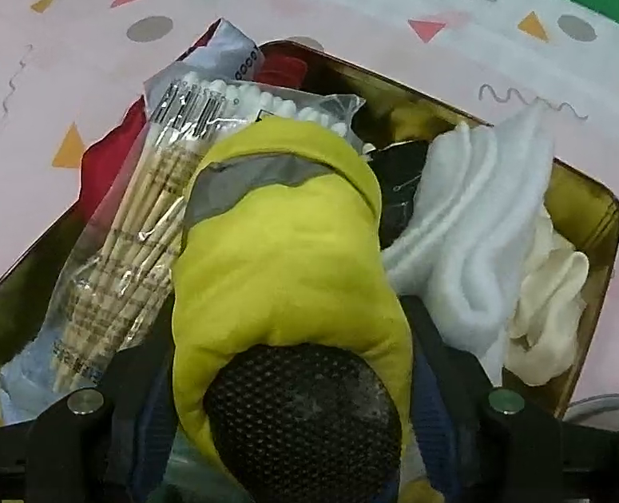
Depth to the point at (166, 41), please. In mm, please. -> Its depth is about 287 millimeters.
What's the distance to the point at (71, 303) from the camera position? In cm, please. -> 12.7 centimeters, roughly.
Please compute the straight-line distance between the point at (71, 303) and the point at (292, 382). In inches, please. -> I'd say 2.9 inches.
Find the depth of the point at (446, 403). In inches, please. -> About 3.2 inches.
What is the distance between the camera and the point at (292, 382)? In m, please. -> That's 0.089 meters.
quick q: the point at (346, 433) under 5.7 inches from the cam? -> yes
